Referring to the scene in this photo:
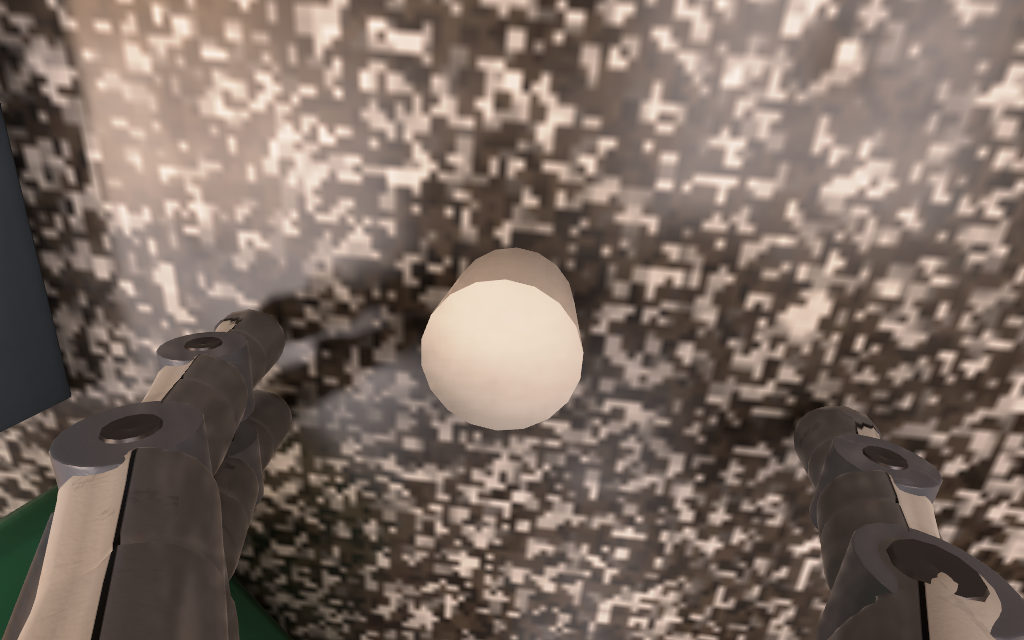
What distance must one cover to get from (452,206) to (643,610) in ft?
0.458

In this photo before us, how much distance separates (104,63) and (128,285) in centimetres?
5.5

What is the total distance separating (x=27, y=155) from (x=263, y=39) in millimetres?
71

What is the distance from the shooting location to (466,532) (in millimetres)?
151

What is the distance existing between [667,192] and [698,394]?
0.055m

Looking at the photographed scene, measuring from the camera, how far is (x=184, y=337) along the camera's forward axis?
103 millimetres

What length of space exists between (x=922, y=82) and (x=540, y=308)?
0.098 metres

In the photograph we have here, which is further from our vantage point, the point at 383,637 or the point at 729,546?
the point at 383,637

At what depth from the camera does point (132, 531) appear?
0.167ft

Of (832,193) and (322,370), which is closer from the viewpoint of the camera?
(832,193)

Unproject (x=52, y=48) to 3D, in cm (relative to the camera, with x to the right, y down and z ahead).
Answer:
(-10.9, -6.4, 11.4)

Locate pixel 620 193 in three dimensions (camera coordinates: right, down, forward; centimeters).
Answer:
(2.6, -3.0, 11.5)

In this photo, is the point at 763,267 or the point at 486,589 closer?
the point at 763,267

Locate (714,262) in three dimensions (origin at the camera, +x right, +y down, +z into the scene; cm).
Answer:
(5.0, -1.4, 11.9)

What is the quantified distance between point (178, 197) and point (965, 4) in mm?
183

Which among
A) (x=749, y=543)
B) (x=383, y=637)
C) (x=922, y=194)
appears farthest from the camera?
(x=383, y=637)

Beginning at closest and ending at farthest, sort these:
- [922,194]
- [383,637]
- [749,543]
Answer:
[922,194], [749,543], [383,637]

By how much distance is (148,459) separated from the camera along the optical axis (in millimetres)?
62

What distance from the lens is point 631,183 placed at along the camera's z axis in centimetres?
11.4

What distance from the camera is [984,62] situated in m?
0.102

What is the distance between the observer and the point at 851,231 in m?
0.114

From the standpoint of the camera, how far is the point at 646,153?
11.2cm

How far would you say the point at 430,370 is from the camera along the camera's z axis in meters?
0.094
